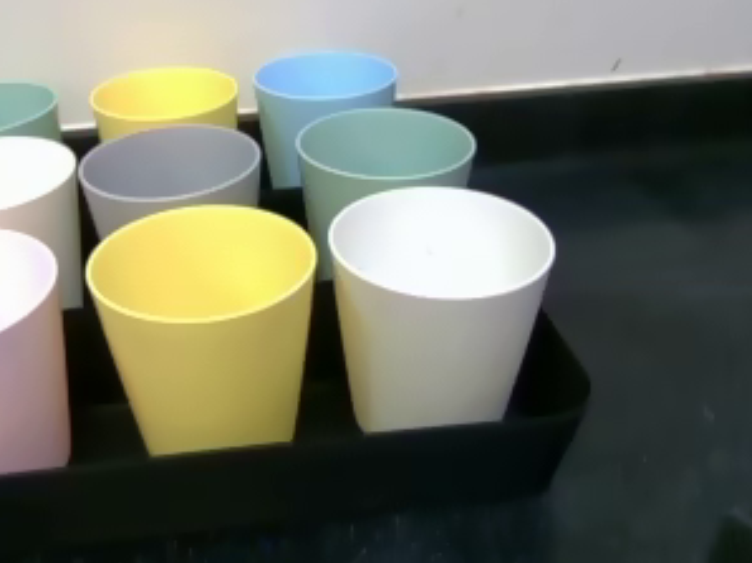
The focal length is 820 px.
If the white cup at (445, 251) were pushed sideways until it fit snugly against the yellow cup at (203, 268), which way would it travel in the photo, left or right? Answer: left
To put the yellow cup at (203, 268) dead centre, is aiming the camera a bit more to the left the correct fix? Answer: yes
